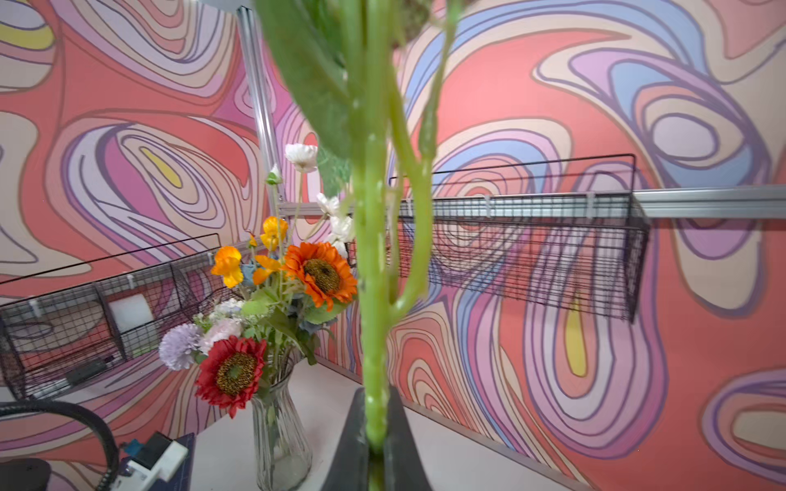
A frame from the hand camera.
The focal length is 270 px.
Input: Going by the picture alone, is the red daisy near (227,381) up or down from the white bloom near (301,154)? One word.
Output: Down
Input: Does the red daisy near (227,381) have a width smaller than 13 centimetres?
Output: Yes
